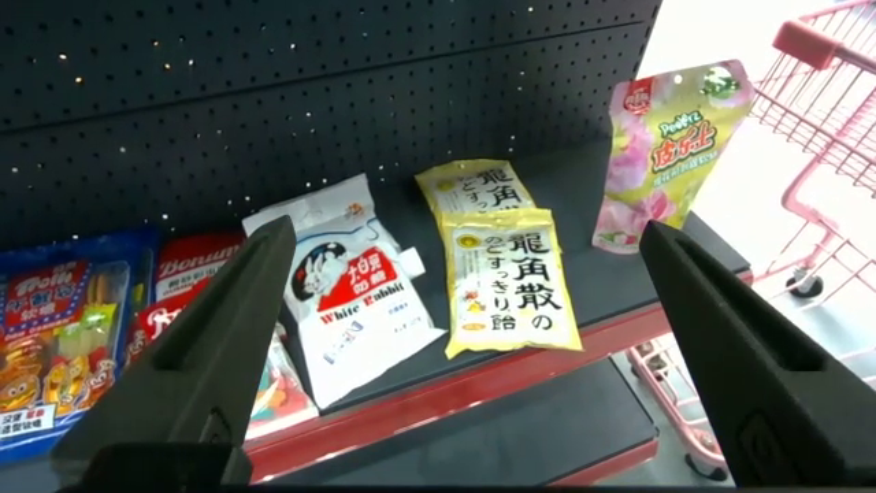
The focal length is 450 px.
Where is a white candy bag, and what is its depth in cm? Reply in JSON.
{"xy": [360, 314], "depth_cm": 43.0}
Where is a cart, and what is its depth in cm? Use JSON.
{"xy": [816, 88], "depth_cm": 48.1}
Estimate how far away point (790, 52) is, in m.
0.47
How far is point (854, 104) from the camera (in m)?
0.45
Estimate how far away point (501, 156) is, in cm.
63.5
